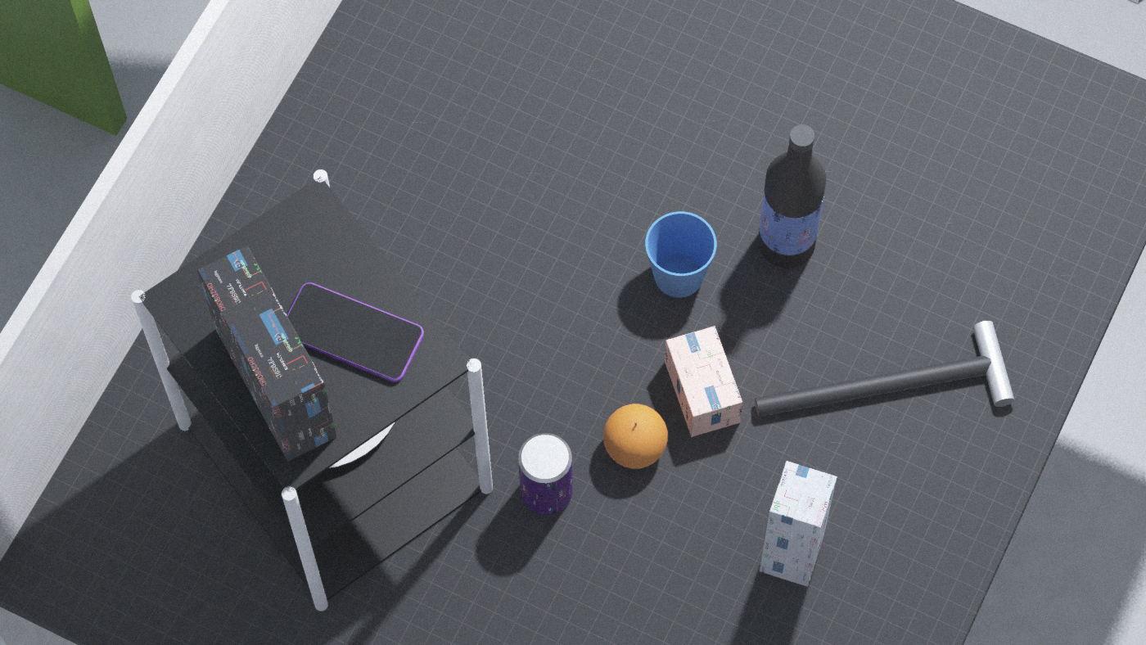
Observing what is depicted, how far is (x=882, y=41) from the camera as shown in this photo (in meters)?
3.76

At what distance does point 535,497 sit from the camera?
3427 millimetres

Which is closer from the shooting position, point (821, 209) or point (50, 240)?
point (821, 209)

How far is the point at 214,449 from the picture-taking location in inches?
138.44

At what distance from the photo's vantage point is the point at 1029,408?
3.54 metres

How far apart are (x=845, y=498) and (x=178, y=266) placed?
92.3 centimetres

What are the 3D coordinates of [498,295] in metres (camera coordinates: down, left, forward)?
(-0.035, 0.097, 3.607)

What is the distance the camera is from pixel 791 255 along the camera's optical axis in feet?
11.76

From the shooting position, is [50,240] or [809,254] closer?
[809,254]

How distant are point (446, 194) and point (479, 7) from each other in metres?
0.29

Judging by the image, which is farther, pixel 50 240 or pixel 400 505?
pixel 50 240

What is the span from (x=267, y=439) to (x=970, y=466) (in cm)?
94.2

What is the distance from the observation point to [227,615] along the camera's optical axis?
3.43 meters

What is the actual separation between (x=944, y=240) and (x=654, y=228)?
0.40 m

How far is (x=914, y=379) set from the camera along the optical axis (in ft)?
11.58

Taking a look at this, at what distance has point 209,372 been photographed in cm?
313.4

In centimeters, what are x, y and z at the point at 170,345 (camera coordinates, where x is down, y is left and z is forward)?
(3.0, 52.2, 358.2)
